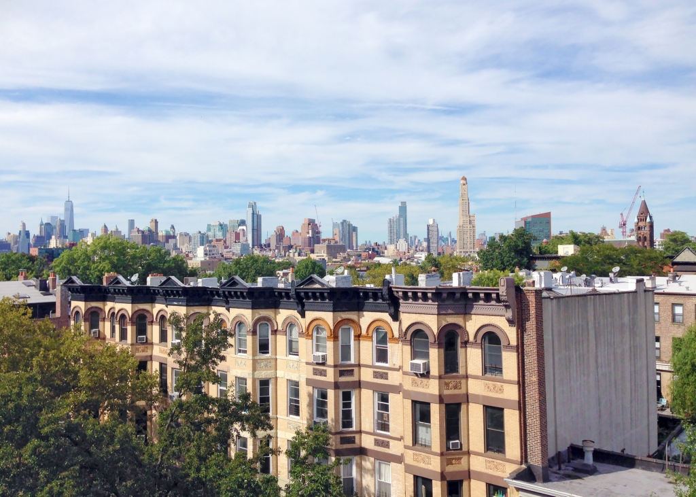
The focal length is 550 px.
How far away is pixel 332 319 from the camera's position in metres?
25.0

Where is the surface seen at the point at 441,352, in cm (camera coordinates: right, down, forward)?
(371, 413, 2167)

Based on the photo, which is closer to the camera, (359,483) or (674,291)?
(359,483)

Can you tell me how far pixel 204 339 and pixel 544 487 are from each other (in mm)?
14026

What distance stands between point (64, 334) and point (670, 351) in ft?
149

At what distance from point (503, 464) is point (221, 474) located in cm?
1035

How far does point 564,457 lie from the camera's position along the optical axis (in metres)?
21.6

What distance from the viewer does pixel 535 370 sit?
19828 millimetres

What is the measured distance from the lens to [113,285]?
113 ft

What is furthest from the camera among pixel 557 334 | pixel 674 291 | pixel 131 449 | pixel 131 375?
pixel 674 291

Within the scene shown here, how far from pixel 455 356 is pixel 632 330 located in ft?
38.4

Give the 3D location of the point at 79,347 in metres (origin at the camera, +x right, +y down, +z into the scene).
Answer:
(-11.97, 4.43, 24.34)

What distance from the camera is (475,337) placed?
2131 centimetres

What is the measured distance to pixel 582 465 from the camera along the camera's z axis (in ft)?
70.2

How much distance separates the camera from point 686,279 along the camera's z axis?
47.8m

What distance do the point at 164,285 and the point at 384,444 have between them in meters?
16.4

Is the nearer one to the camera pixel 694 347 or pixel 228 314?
pixel 228 314

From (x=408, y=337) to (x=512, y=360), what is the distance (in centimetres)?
425

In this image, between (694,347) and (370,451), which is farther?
(694,347)

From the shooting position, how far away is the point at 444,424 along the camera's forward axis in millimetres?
21484

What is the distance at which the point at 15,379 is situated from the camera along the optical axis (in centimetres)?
1944

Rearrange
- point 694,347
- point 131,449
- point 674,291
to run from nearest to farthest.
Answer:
point 131,449 < point 694,347 < point 674,291

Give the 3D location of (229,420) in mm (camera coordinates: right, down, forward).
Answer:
(-4763, 6906, 21906)
